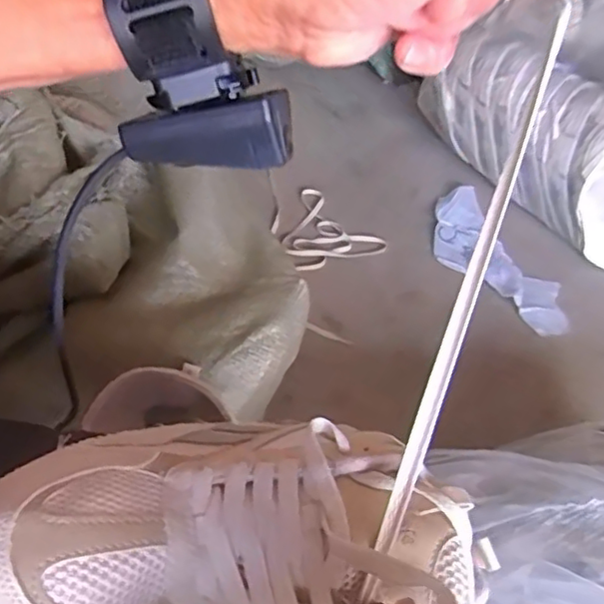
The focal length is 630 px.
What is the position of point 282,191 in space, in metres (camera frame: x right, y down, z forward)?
(-0.032, -0.177, 1.037)

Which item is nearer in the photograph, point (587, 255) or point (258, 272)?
point (258, 272)

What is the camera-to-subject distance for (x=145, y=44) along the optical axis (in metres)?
0.232

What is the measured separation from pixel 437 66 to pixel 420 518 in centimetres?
17.9

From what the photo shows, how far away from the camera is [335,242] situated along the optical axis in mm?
966

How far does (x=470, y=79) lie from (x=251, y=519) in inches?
36.40

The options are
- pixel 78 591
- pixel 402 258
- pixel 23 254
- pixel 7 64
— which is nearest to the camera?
pixel 78 591

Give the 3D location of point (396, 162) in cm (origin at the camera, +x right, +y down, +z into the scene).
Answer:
(16.2, -23.6, 110.1)

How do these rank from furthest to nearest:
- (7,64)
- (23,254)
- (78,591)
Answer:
(23,254), (7,64), (78,591)

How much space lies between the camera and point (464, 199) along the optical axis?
3.420 ft

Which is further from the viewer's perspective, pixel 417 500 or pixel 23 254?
pixel 23 254

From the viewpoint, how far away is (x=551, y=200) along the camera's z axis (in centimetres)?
96.3

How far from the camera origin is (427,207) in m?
1.046

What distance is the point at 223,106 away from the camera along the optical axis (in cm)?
26.2

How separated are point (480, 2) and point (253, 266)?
0.429 meters

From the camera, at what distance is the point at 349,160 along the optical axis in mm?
1099

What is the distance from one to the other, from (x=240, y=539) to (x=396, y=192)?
0.890 m

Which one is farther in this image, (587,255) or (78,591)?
(587,255)

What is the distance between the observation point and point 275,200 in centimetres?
102.4

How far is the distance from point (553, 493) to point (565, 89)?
66.5 centimetres

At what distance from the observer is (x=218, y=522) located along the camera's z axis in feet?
0.784

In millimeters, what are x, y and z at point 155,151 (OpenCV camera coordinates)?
(-64, -65, 280)

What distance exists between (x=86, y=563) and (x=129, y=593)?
20 millimetres
